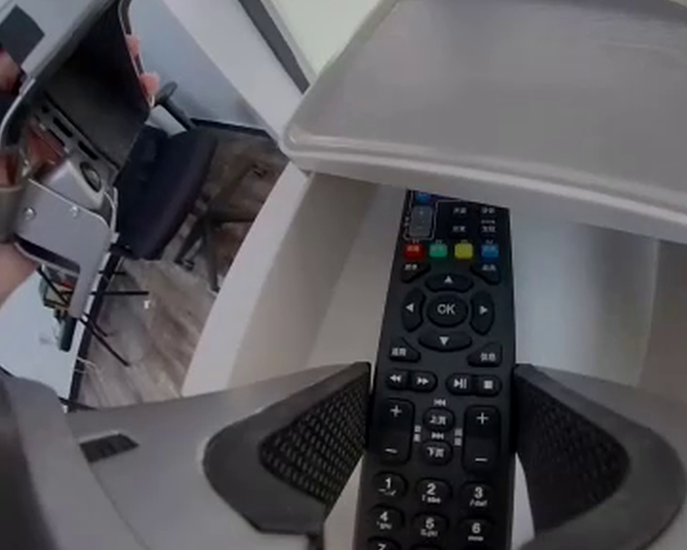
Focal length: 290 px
Point to a remote, then give the depth in centimetres.
Answer:
(446, 284), 10.7 centimetres
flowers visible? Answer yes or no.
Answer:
No
